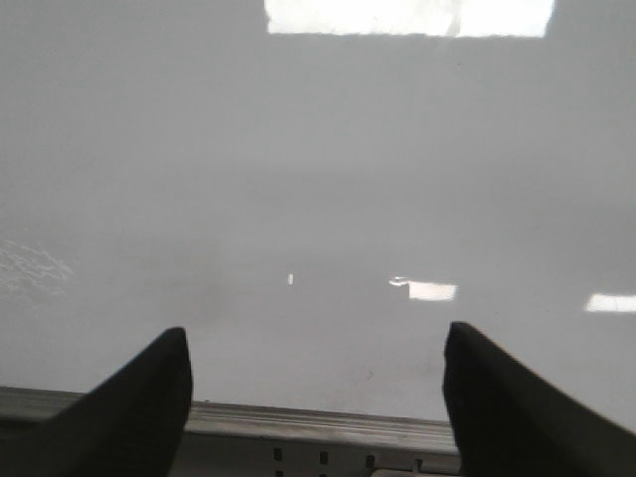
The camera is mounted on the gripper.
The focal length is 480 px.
### What is the depth value of pixel 276,53, in centimetres? Round it.
30 cm.

### Let me check the distance from pixel 30,185 to pixel 276,53. (Unit: centimetres) Round it.
18 cm.

### Would you say pixel 95,20 lies more than 60 cm from where the camera is?
No.

### Checking: how far is pixel 192,147 from my camera right now, in centimetres? Round it.
31 cm.

### distance pixel 102,300 and pixel 75,201
(Unit: centimetres) Round it.
7 cm.

### Please tell me the depth of pixel 515,132 as seen from the camera. (Unit: centimetres) Round it.
30 cm.

